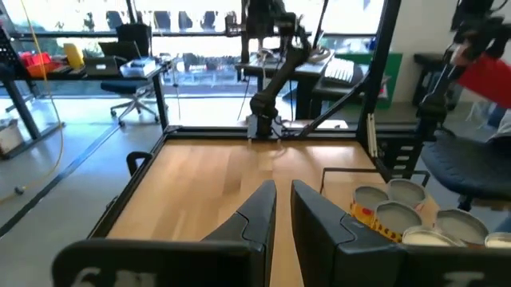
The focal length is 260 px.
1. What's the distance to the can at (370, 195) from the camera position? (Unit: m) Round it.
0.44 m.
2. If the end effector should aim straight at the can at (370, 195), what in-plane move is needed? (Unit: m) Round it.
Right 0.18 m; down 0.17 m.
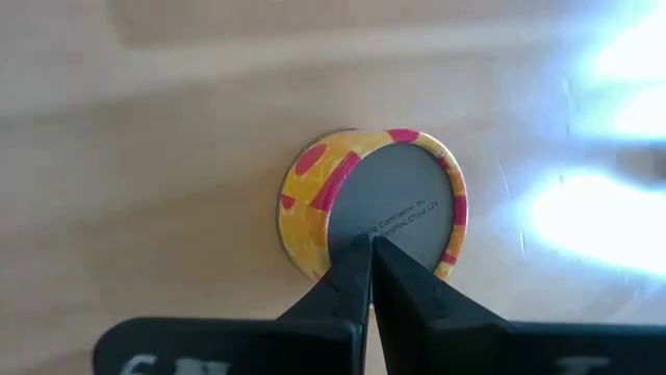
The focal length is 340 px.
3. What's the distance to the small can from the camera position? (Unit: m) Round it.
0.11 m.
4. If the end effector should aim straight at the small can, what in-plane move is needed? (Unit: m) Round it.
Right 0.00 m; up 0.02 m.
